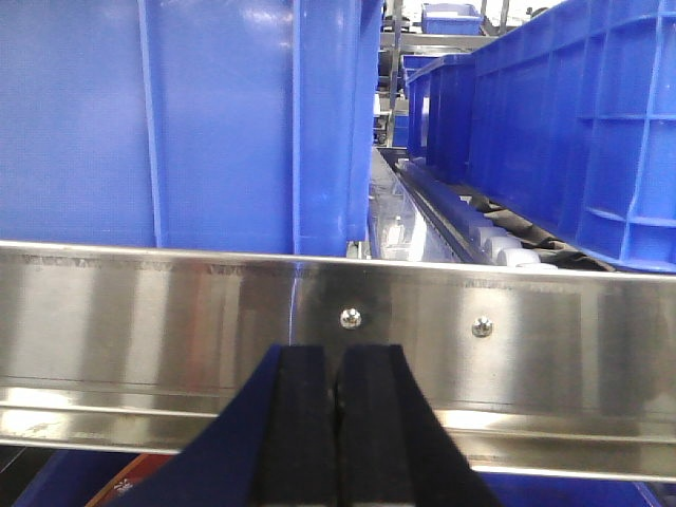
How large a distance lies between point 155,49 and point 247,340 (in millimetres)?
133

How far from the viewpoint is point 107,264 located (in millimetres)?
226

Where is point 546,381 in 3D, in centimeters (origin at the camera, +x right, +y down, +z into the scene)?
(9.8, 6.7, 23.3)

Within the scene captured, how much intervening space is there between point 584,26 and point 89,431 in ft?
1.09

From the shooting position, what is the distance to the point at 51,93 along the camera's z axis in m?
0.23

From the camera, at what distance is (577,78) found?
30.6cm

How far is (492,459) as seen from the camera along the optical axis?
23.7 cm

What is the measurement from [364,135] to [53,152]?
142 millimetres

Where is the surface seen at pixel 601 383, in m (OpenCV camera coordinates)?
(0.121, 0.067, 0.232)

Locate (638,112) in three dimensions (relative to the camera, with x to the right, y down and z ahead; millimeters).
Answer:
(160, -61, 270)

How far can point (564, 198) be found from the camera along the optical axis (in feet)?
1.05

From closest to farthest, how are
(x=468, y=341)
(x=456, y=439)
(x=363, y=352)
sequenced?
1. (x=363, y=352)
2. (x=468, y=341)
3. (x=456, y=439)

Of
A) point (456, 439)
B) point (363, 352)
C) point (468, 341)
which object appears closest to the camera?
point (363, 352)

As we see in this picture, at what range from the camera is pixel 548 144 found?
1.164 feet

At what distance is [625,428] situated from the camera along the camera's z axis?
0.24m

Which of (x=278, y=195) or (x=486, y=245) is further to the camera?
(x=486, y=245)

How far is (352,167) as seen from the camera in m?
0.25

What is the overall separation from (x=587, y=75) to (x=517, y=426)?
0.19m

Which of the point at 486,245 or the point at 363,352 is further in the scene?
the point at 486,245

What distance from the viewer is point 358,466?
74mm

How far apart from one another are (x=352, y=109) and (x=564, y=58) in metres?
0.17

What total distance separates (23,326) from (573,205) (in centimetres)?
29.5

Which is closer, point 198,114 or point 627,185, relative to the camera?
point 198,114
